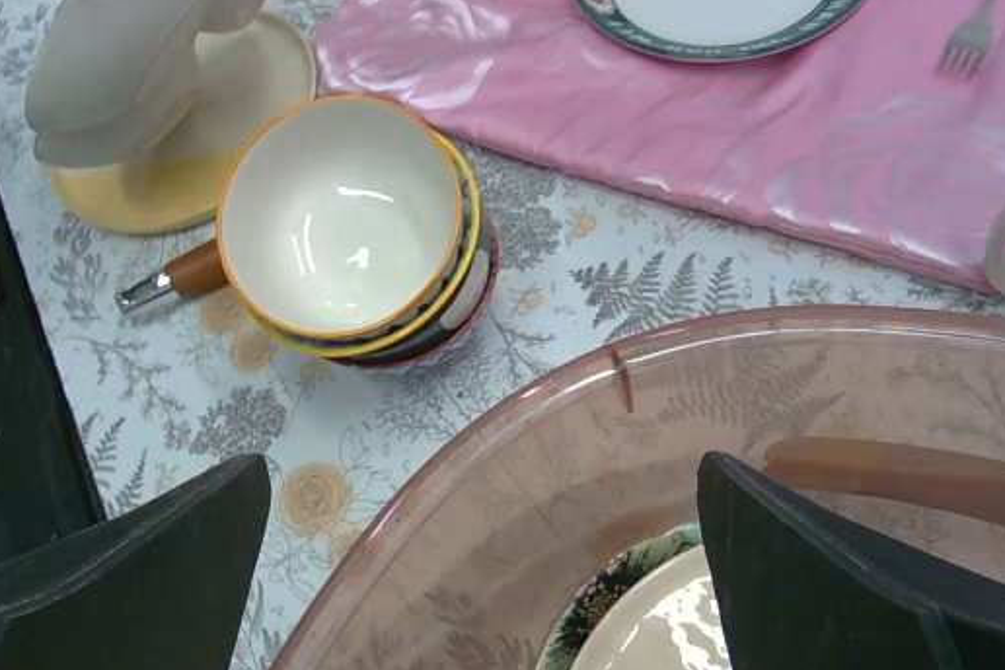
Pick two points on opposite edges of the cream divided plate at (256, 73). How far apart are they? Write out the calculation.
Real span ≈ 19.8 cm
Edge pixels: (93, 223), (307, 41)
Span in the image = √((307 − 93)² + (223 − 41)²) = 281 px
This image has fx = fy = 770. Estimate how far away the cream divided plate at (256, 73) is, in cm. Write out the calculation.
Distance from the camera = focal length × real span / span in the image = 770 × 19.8 / 281 = 54.3 cm
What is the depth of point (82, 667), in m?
0.082
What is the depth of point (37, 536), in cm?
43.3
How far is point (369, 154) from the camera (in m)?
0.356
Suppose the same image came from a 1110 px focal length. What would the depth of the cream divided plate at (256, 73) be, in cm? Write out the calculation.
Distance from the camera = focal length × real span / span in the image = 1110 × 19.8 / 281 = 78.2 cm
